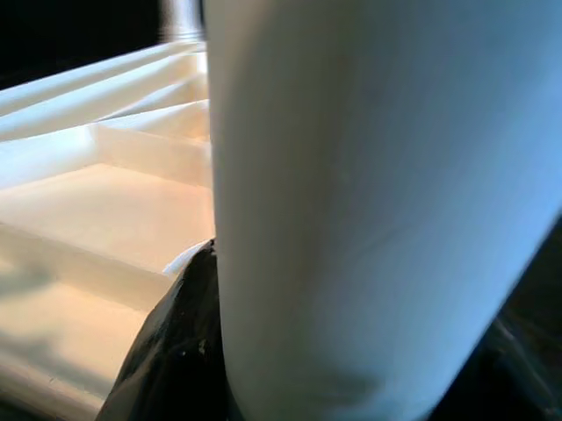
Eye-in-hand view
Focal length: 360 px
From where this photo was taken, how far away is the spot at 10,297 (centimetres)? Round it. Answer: Approx. 16 cm
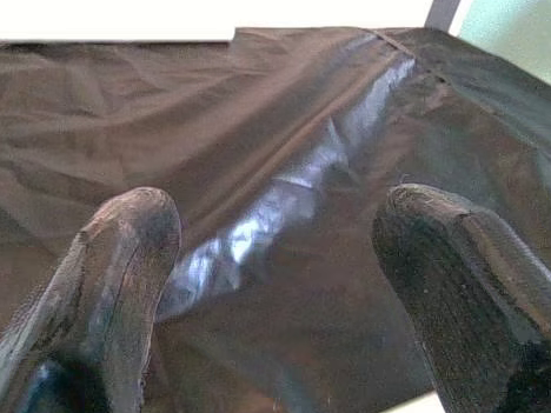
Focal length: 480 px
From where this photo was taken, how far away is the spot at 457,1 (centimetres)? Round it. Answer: Approx. 94 cm
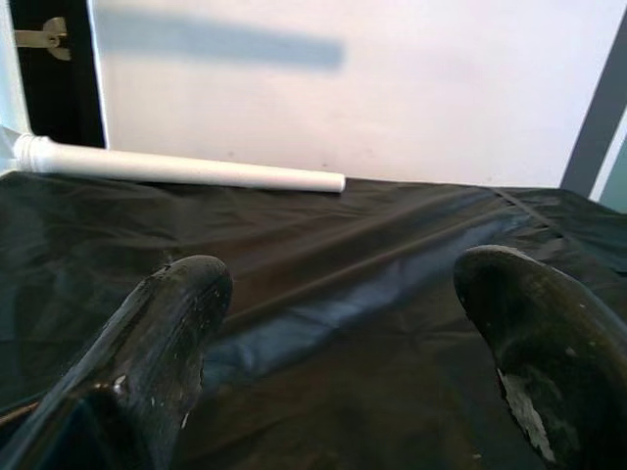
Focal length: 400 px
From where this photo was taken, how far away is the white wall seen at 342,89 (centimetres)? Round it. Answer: Approx. 65 cm
